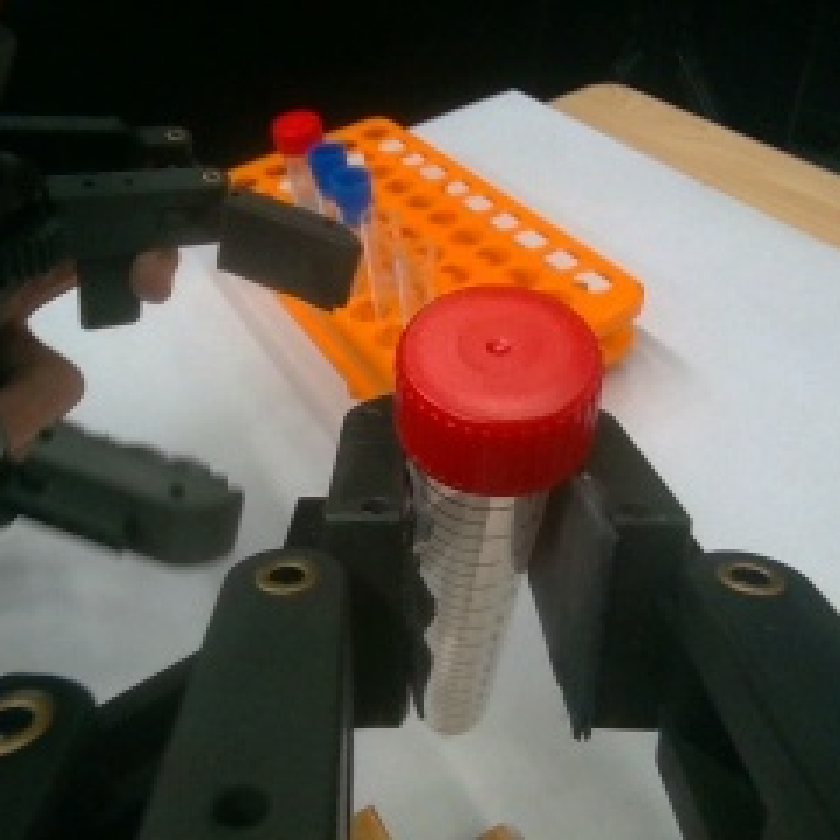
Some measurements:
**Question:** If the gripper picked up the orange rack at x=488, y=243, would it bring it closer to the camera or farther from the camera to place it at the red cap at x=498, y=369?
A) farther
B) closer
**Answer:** B)

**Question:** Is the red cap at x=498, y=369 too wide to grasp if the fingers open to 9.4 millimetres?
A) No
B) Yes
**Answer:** B)

